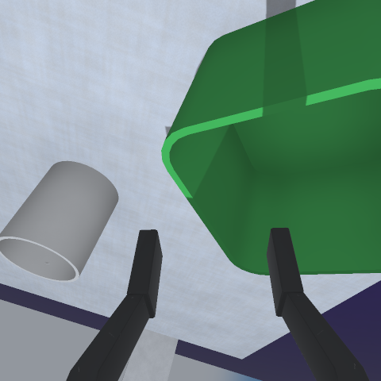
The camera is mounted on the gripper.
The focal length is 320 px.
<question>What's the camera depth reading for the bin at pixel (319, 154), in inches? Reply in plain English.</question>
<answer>The range from the camera to the bin at pixel (319, 154) is 8.9 in.</answer>
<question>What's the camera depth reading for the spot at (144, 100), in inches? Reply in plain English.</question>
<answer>The range from the camera to the spot at (144, 100) is 9.2 in.</answer>
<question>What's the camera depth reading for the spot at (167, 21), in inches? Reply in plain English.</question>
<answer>The range from the camera to the spot at (167, 21) is 7.4 in.</answer>
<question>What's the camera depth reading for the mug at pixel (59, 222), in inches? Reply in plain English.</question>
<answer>The range from the camera to the mug at pixel (59, 222) is 10.5 in.</answer>
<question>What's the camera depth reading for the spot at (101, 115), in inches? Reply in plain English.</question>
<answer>The range from the camera to the spot at (101, 115) is 10.1 in.</answer>
